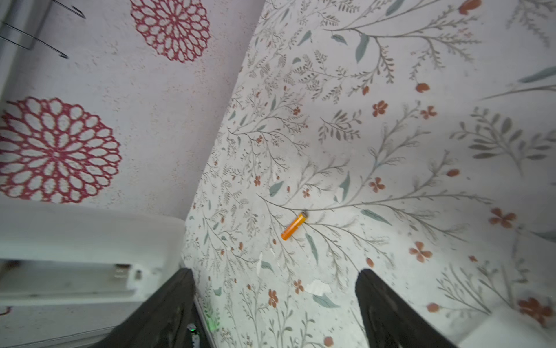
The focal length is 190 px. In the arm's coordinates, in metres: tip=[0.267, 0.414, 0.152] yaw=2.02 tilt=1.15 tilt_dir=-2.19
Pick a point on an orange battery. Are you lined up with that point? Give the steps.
Orange battery: pixel (302, 216)
Where the gripper would land if it went straight down: (380, 275)
Error right in the image ≈ -0.073 m
Error up in the image ≈ 0.061 m
Image right, in the arm's axes = (cos(yaw), sin(yaw)) = (cos(2.02), sin(2.02)) = (-0.434, 0.901)
Image up, in the arm's axes = (-sin(yaw), cos(yaw)) = (-0.901, -0.434)
Move = error right * image right + error up * image up = -0.073 * (-0.434, 0.901) + 0.061 * (-0.901, -0.434) = (-0.023, -0.092) m
Goal = tip + move = (0.267, 0.414) + (-0.023, -0.092) = (0.244, 0.322) m
Length of the move = sqrt((-0.023)^2 + (-0.092)^2) = 0.095 m
Lined up (within 0.02 m)? 0.095 >= 0.02, so no
